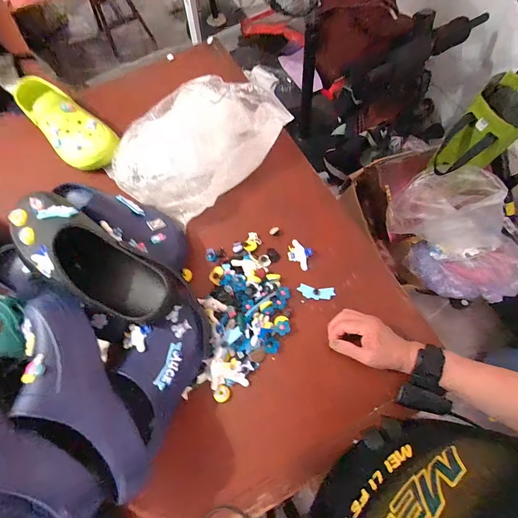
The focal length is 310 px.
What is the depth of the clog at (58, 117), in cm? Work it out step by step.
Edge pixels: (10, 87), (111, 163)
Actual size ≈ 26.5 cm
Size in the image = √((111 − 10)² + (163 − 87)²) = 126 px
Depth = focal length × actual size ÷ size in the image = 310 × 26.5 ÷ 126 = 65.2 cm
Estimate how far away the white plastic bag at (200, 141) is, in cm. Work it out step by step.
Edge pixels: (133, 198), (263, 87)
Actual size ≈ 32.9 cm
Size in the image = √((263 − 133)² + (198 − 87)²) = 171 px
Depth = focal length × actual size ÷ size in the image = 310 × 32.9 ÷ 171 = 59.6 cm
